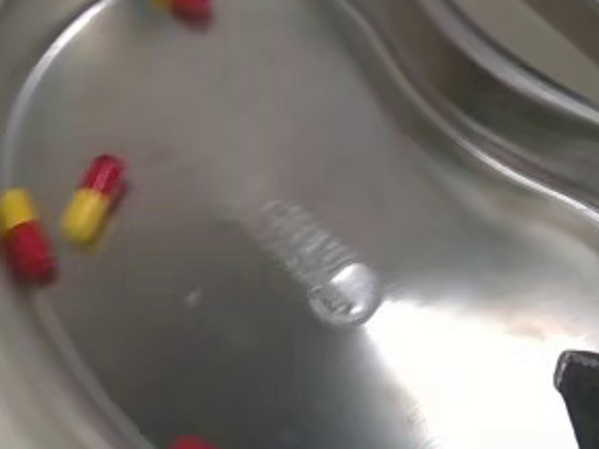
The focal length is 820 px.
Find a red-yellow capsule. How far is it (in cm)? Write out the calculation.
Pixel: (103, 186)
Opposite edges: (72, 241), (117, 159)
Size in the image = √((117 − 72)² + (241 − 159)²) = 94 px
Physical size ≈ 2.2 cm
Distance = focal length × physical size ÷ size in the image = 820 × 2.2 ÷ 94 = 19.2 cm
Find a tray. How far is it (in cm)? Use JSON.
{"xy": [370, 226], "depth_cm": 18.7}
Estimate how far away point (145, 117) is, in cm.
19.9
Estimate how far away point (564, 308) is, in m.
0.17
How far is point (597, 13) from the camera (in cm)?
17.8
